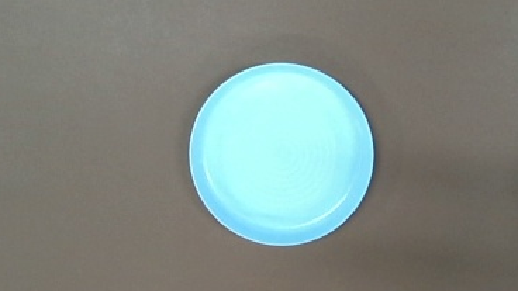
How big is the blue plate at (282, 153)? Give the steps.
Physical span ≈ 18.8 cm
Opposite edges: (189, 154), (375, 154)
Apparent span = 375 − 189 = 186 px
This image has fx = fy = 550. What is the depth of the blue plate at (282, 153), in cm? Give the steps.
Depth = focal length × physical span / apparent span = 550 × 18.8 / 186 = 55.6 cm
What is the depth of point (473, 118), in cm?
55.9
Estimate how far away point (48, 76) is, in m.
0.554
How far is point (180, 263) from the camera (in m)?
0.595
